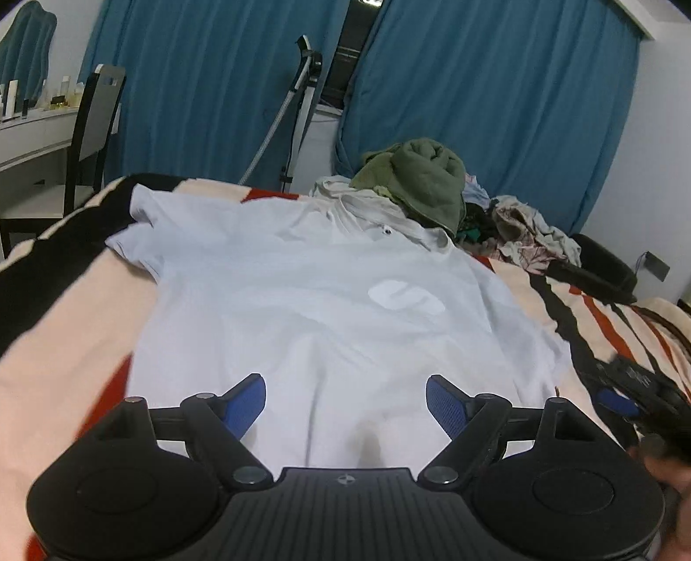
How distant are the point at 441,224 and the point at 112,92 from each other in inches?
53.92

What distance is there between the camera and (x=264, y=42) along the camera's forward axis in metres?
1.201

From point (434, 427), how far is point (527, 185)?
6.016 ft

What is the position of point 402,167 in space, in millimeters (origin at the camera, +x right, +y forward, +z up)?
(208, 1151, 421)

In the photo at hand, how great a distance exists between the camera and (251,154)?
4.798ft

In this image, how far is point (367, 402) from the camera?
9.95 inches

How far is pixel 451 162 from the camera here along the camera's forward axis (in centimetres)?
120.5

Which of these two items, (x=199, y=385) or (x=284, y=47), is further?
(x=284, y=47)

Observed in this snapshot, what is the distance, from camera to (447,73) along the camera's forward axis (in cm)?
133.9

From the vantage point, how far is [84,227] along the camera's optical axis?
31.2 centimetres

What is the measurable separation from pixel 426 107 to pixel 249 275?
1463mm

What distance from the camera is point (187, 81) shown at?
1.240 metres

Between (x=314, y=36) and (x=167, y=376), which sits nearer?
(x=167, y=376)

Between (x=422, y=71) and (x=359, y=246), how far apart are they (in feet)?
4.398

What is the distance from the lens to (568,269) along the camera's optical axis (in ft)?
3.574

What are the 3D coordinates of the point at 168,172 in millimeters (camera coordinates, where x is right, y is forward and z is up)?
(-908, 1449, 572)

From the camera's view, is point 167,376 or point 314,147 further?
point 314,147

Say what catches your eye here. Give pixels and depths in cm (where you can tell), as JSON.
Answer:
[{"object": "pale polo shirt", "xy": [326, 303], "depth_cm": 35.6}, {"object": "small round emblem", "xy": [346, 480]}, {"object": "white oval logo", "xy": [405, 298], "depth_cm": 40.5}]
